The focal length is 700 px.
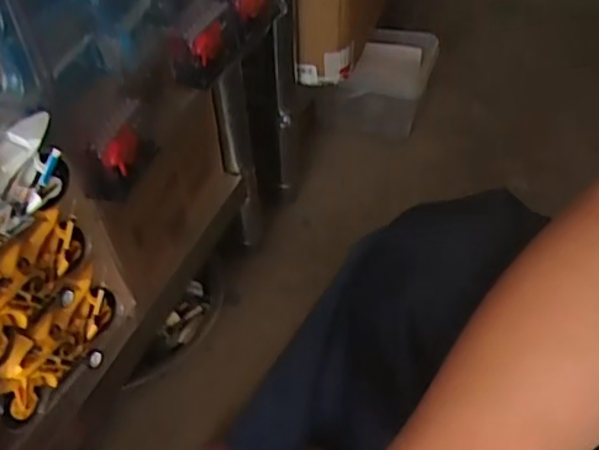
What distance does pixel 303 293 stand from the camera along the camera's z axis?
1.020 m

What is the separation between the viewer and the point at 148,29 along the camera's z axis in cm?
55.3

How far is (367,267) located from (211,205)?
51.4cm

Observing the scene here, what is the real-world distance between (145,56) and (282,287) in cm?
50.1

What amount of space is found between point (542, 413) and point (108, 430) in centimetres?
65.9

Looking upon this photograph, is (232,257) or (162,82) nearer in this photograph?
(162,82)

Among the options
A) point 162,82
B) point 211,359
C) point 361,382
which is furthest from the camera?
point 211,359

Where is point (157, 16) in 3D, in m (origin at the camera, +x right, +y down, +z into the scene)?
(-0.111, -0.163, 0.543)

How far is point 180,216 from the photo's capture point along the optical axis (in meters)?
0.810

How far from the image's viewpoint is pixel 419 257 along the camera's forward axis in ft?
1.211

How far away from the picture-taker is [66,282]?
1.529ft

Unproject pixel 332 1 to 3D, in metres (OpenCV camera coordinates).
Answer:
(0.044, -0.298, 0.932)

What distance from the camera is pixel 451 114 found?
1215mm

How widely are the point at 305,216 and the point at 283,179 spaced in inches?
2.66

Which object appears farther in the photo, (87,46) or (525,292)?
(87,46)

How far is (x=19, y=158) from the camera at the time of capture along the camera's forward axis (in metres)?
0.378

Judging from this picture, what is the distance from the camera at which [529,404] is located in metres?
0.288

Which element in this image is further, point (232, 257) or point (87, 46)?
point (232, 257)

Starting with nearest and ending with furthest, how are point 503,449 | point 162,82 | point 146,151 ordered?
point 503,449 < point 146,151 < point 162,82

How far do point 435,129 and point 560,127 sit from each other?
0.760 feet

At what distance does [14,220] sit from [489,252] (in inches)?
10.22

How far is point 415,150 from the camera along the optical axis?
1.235 meters

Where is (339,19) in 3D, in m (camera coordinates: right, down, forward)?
(0.054, -0.282, 0.958)
